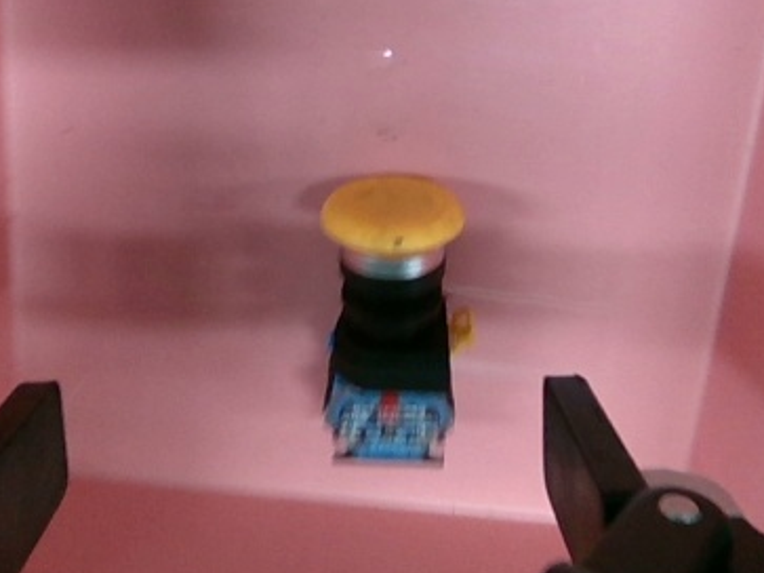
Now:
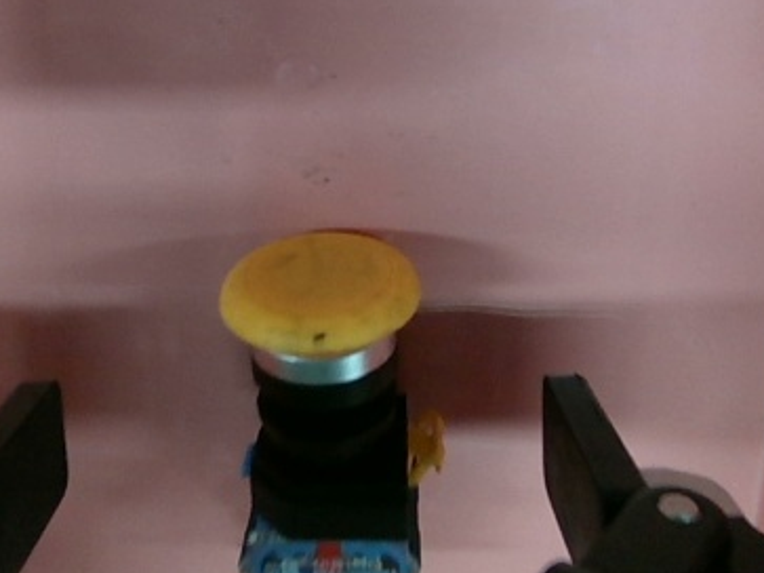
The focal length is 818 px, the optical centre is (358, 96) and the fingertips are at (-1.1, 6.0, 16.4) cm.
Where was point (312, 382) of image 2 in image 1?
[384, 278]
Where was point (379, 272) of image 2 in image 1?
[435, 204]
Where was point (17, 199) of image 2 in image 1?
[161, 143]
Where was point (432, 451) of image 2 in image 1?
[465, 337]
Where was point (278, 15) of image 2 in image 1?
[362, 4]
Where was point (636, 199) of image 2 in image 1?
[620, 159]
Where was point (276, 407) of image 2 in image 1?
[356, 294]
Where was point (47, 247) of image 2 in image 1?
[181, 181]
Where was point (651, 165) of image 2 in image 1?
[632, 134]
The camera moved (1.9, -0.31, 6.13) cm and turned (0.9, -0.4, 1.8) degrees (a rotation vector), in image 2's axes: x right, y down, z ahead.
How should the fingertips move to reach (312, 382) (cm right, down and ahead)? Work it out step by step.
Match in image 1: (384, 278)
Lens distortion: small
With the camera's turn undone = (384, 278) rotated by (-0.9, 0.4, -1.8) degrees = (396, 291)
Parallax in y = 291 − 382 = -91 px
Pixels from centre = 291 − 96 = 195 px
Depth = (focal length × move down − pixels from centre × move ahead) ÷ parallax = (818 × (-0.31) − 195 × 6.13) ÷ (-91) = (-253.58 − 1195.35) ÷ (-91) = -1448.93 ÷ (-91) = 15.9 cm
Right of the camera = (x − centre x) × depth ÷ focal length = (312 − 358) × 15.9 ÷ 818 = -0.9 cm
Down from the camera = (y − centre y) × depth ÷ focal length = (382 − 96) × 15.9 ÷ 818 = 5.6 cm
Offset = (right, down, depth) − fingertips = (-0.9, 5.6, 15.9) − (-1.1, 6.0, 16.4) = (0.2, -0.4, -0.5) cm
Between the fingers? yes
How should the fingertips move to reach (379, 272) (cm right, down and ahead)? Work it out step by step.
Match in image 1: (435, 204)
Lens distortion: small
With the camera's turn undone = (435, 204) rotated by (-0.9, 0.4, -1.8) degrees = (445, 215)
Parallax in x = 445 − 379 = 66 px
Pixels from centre = 445 − 358 = 87 px
Depth = (focal length × move right − pixels from centre × move ahead) ÷ parallax = (818 × 1.9 − 87 × 6.13) ÷ 66 = (1554.2 − 533.31) ÷ 66 = 1020.89 ÷ 66 = 15.5 cm
Right of the camera = (x − centre x) × depth ÷ focal length = (379 − 358) × 15.5 ÷ 818 = 0.4 cm
Down from the camera = (y − centre y) × depth ÷ focal length = (272 − 96) × 15.5 ÷ 818 = 3.3 cm
Offset = (right, down, depth) − fingertips = (0.4, 3.3, 15.5) − (-1.1, 6.0, 16.4) = (1.5, -2.7, -0.9) cm
Between the fingers? no
